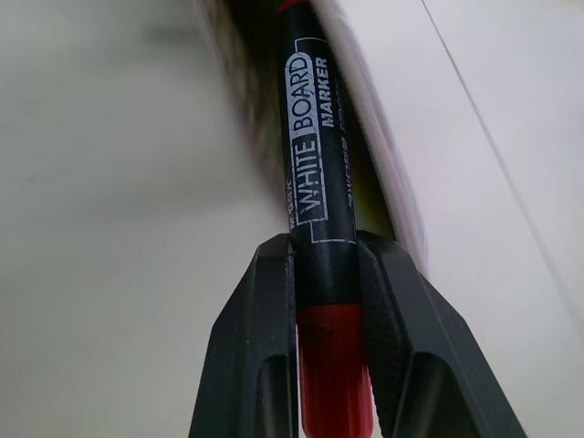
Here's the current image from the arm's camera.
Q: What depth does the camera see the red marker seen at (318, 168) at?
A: 92 mm
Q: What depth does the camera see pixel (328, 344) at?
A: 82 mm
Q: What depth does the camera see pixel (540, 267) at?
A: 265 mm
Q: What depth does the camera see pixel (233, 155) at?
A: 183 mm
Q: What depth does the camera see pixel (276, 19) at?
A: 108 mm
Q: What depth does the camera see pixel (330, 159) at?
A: 93 mm
